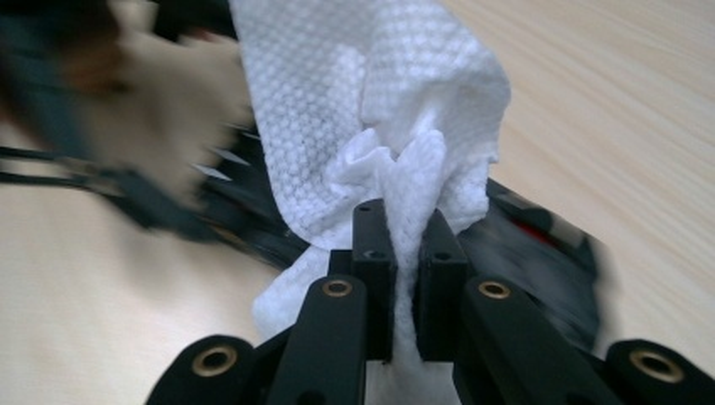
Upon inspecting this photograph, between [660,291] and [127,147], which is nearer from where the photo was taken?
[660,291]

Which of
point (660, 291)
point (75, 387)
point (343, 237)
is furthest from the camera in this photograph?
point (660, 291)

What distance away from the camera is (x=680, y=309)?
0.461 ft

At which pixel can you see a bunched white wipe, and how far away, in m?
(371, 85), 0.098 m

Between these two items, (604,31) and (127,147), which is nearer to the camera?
(127,147)

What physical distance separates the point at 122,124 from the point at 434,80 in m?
0.169

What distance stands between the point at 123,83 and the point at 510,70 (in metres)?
0.222

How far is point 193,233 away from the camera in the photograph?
0.124 metres

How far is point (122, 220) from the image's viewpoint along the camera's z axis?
6.09 inches

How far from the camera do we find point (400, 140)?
0.313 ft

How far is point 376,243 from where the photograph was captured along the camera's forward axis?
7.8cm

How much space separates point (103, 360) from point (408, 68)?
137mm

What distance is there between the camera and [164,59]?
0.702 feet

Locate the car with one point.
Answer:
(538, 245)

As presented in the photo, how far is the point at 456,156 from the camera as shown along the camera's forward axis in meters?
0.099

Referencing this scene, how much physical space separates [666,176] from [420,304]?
0.175 metres

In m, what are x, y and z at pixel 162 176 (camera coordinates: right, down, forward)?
(-0.089, -0.012, 0.168)

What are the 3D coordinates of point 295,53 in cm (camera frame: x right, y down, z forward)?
(-1.7, -4.0, 9.9)

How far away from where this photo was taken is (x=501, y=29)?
241 millimetres
